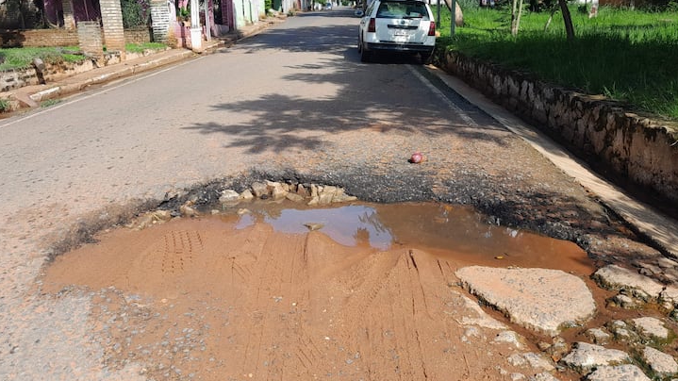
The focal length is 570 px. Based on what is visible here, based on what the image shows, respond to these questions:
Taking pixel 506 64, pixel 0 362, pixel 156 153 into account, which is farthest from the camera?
pixel 506 64

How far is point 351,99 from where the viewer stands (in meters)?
8.97

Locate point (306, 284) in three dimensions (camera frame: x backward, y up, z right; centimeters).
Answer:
(-334, -55, -19)

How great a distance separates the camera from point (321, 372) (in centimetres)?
254

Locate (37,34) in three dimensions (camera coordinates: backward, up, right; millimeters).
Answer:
(-18622, 5054, -9770)

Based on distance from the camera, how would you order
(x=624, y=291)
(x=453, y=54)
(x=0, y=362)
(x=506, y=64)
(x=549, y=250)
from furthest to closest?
(x=453, y=54), (x=506, y=64), (x=549, y=250), (x=624, y=291), (x=0, y=362)

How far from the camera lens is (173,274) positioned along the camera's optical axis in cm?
347

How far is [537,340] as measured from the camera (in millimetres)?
2791

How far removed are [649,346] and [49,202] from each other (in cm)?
428

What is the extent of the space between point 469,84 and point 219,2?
77.8ft

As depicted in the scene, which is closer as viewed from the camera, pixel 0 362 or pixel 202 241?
pixel 0 362

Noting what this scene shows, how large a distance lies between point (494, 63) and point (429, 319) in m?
7.74

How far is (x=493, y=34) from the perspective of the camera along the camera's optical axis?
1479 centimetres

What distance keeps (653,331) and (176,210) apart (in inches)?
133

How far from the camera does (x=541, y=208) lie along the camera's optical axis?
177 inches

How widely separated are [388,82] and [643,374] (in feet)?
28.9

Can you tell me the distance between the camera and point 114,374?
2511 mm

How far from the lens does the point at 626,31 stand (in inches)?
414

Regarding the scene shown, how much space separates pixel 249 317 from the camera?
297cm

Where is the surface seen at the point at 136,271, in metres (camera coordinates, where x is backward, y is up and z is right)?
(-3.52, -0.49, -1.24)

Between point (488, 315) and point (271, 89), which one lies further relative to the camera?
point (271, 89)

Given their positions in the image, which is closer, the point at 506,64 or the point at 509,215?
the point at 509,215

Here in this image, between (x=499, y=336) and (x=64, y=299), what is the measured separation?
232cm
